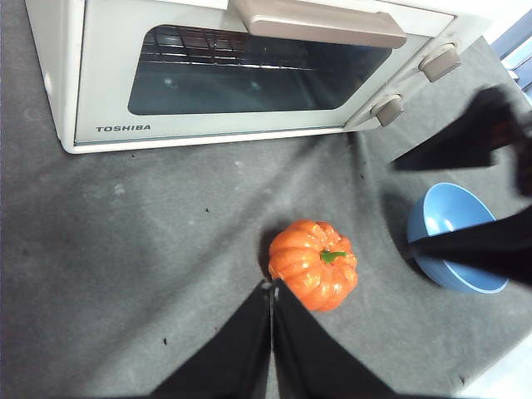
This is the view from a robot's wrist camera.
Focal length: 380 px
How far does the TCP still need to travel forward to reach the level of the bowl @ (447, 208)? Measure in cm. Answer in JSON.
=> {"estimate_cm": 34.9}
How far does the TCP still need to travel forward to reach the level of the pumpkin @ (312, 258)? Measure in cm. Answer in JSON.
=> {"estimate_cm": 17.7}
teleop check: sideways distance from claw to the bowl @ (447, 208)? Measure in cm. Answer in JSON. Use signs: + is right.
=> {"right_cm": 23.1}
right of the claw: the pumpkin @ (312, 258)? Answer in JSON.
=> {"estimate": true}
